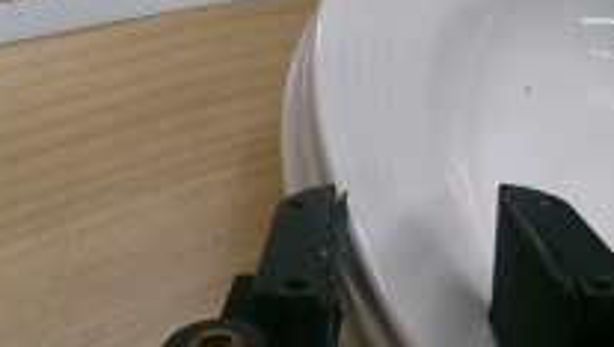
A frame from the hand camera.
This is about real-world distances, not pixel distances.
The segment joining the point at (268,161) and the point at (538,324) has a length of 11 centimeters.
The range from the camera to the point at (333,238) is 9 centimeters.
Measured from the camera, the point at (247,152) is 18 centimeters away.
Of the two, the point at (609,253) and the point at (203,155), the farther is the point at (203,155).
Relative to the camera, the point at (268,161) sits at a depth of 18 centimeters.
Between the point at (203,155) and the point at (609,253), the distance is 12 centimeters.
